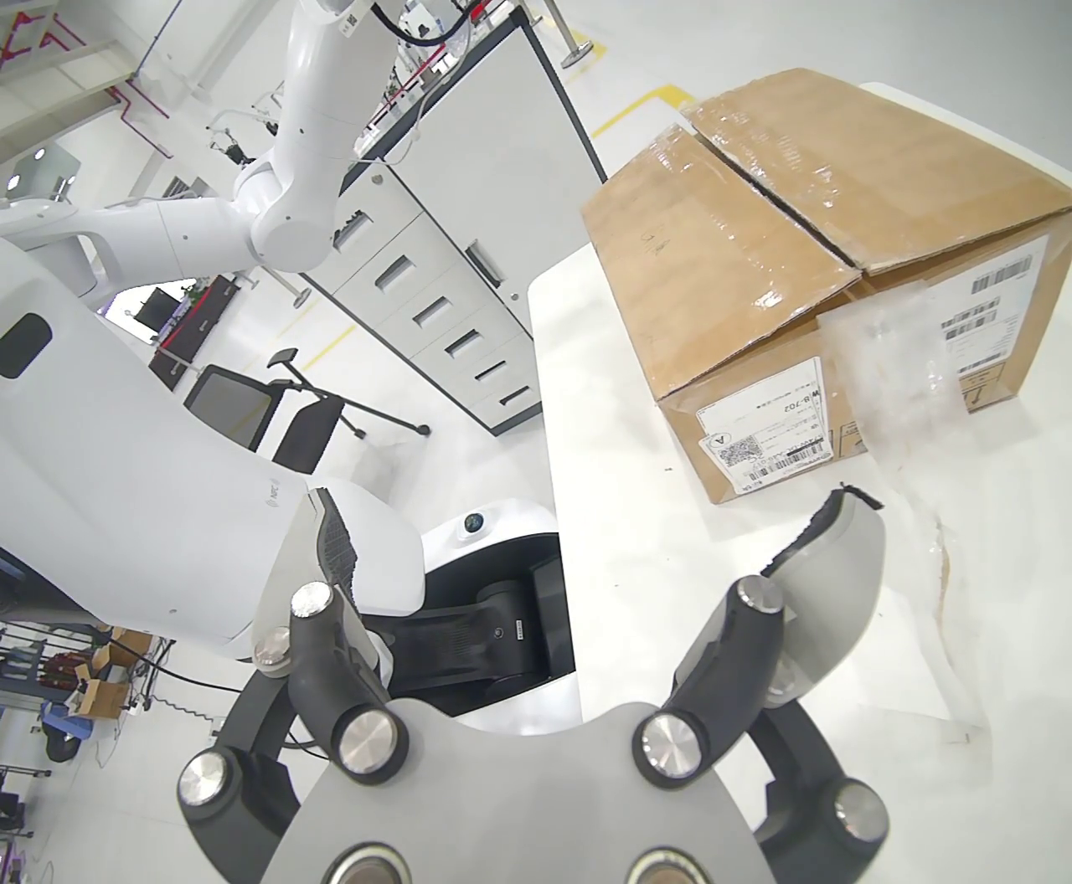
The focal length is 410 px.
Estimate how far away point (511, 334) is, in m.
1.144
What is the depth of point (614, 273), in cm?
34.0
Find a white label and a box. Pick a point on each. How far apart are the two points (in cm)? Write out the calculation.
White label: at (768, 431), depth ≈ 29.0 cm
Box: at (809, 194), depth ≈ 25.9 cm
Gap across the image ≈ 16.3 cm
Depth gap = 29.0 - 25.9 = 3.1 cm
Straight-line distance = √(gap across the image² + depth gap²) = √(16.3² + 3.1²) = 16.6 cm
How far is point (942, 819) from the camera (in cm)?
20.8
